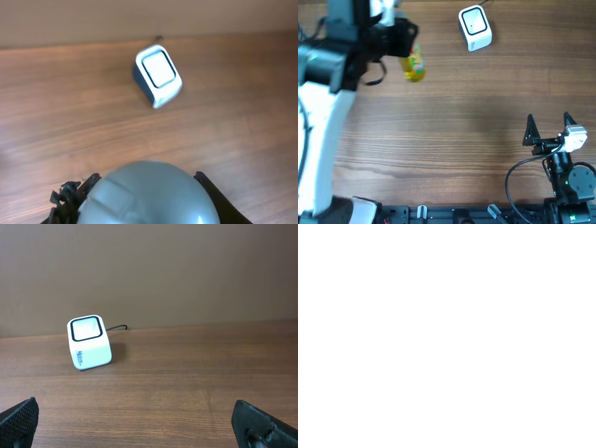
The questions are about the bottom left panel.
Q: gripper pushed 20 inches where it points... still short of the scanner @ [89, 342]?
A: No.
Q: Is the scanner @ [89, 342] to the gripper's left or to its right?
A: Left, as far as I can tell.
